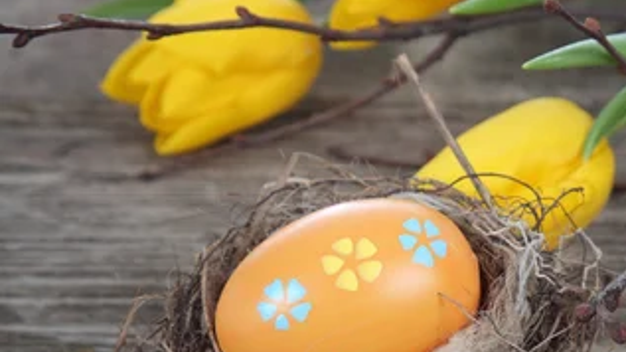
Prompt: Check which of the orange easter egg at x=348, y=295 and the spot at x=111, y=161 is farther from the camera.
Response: spot at x=111, y=161

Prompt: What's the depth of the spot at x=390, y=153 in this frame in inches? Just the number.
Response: 23.1

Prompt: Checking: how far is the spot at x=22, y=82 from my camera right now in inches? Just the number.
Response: 24.3

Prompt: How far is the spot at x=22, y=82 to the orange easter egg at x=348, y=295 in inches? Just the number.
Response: 7.9

